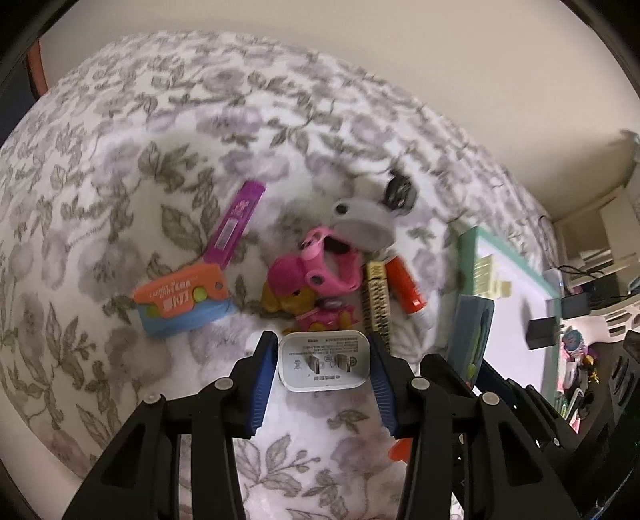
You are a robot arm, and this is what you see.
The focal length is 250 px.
Question: Determine whether the white charger seen at (323, 361) is positioned farther from the camera than the spot at pixel (209, 409). Answer yes or no.
Answer: yes

Question: Which is more close to camera, the spot at pixel (381, 438) or the spot at pixel (194, 82)?
Answer: the spot at pixel (381, 438)

Question: How far is the spot at pixel (323, 292) located from the white charger seen at (323, 361) (cm)?
Answer: 6.8 cm

Question: How far does the spot at pixel (323, 292) lie from the point of view of this shot (cm)?
Answer: 16.3 cm

